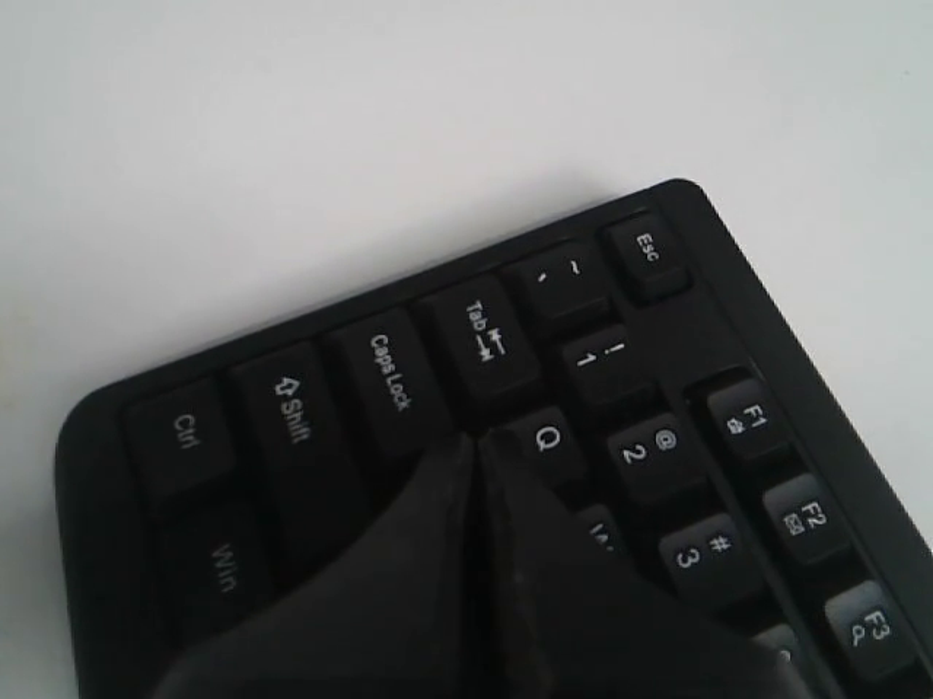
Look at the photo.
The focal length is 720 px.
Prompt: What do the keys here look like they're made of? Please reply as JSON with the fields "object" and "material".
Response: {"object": "keys", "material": "plastic"}

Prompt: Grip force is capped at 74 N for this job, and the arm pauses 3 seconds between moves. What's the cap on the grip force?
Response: 74 N

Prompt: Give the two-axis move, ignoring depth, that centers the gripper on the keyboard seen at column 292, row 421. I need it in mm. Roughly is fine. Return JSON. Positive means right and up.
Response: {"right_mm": -33, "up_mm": 11}

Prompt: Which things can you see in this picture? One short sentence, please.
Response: I can see part of a black keyboard on a white surface, with dark gripper fingers in front of it.

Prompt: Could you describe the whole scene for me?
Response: The corner of a black keyboard with pale lettering lies at an angle on a plain white surface. Dark, blurry gripper fingers reach in from the bottom edge and cover some of the keys.

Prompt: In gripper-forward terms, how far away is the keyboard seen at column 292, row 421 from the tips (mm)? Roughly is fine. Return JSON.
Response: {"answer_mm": 15}

